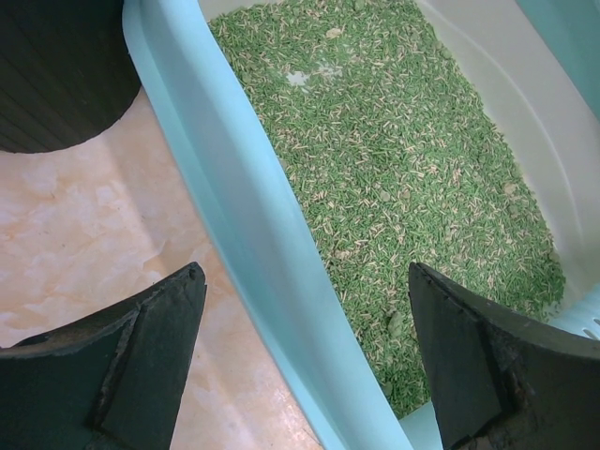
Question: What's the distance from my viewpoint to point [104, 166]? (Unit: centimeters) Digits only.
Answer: 32

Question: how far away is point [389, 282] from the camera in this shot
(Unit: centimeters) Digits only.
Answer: 32

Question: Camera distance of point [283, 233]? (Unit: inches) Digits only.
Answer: 7

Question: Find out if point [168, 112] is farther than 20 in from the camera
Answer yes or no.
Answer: No.

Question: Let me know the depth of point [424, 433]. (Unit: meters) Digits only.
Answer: 0.22

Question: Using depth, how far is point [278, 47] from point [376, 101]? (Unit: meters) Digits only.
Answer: 0.11

